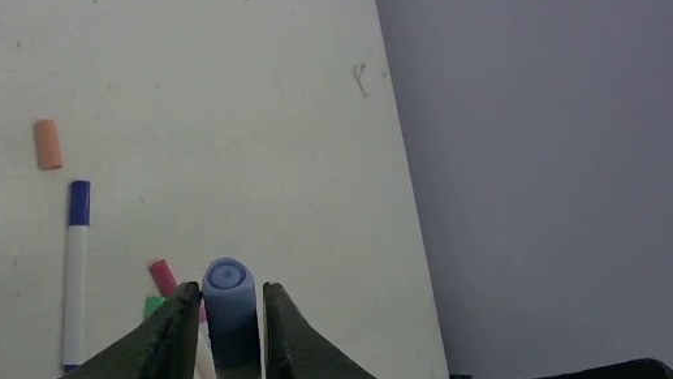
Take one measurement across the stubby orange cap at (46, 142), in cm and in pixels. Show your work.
True size ≈ 3.1 cm
Edge pixels: (43, 120), (51, 169)
Apparent size = √((51 − 43)² + (169 − 120)²) = 50 px
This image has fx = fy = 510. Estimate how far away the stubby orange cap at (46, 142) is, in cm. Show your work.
Depth = focal length × true size ÷ apparent size = 510 × 3.1 ÷ 50 = 31.6 cm
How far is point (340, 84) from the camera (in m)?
0.61
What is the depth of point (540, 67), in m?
0.65
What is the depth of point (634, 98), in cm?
58.8
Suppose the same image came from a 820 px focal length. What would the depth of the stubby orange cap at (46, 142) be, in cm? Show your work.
Depth = focal length × true size ÷ apparent size = 820 × 3.1 ÷ 50 = 50.8 cm
